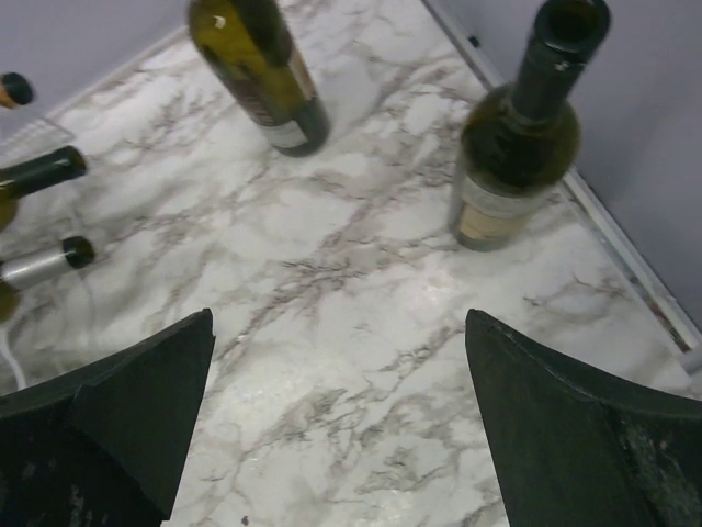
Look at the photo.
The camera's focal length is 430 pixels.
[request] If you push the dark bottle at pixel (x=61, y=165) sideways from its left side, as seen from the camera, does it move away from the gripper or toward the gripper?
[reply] Toward the gripper.
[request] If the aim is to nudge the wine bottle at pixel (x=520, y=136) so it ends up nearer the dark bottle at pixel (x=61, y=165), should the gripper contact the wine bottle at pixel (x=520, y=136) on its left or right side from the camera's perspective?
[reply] Right.
